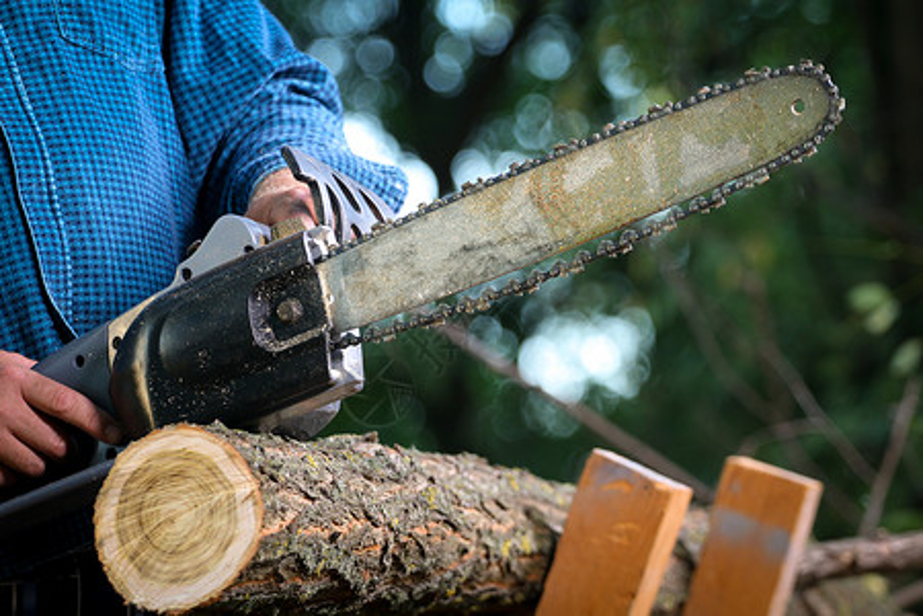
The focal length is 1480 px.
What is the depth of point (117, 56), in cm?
126.6
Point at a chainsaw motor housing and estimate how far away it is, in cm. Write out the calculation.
Pixel: (238, 348)
Endpoints: (109, 389), (329, 319)
Size in pixels = √((329 - 109)² + (389 - 319)²) = 231 px
Physical size ≈ 16.0 cm
Distance from the camera = focal length · physical size / size in pixels = 1480 · 16.0 / 231 = 102.5 cm
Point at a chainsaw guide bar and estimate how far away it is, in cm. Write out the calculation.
Pixel: (577, 202)
Endpoints: (331, 309), (835, 91)
Size in pixels = √((835 - 331)² + (309 - 91)²) = 549 px
Physical size ≈ 38.6 cm
Distance from the camera = focal length · physical size / size in pixels = 1480 · 38.6 / 549 = 104.1 cm
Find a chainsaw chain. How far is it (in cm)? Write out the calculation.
Pixel: (624, 237)
Endpoints: (333, 343), (837, 89)
Size in pixels = √((837 - 333)² + (343 - 89)²) = 564 px
Physical size ≈ 39.6 cm
Distance from the camera = focal length · physical size / size in pixels = 1480 · 39.6 / 564 = 103.9 cm
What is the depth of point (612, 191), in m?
1.041
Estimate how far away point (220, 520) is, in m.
0.967
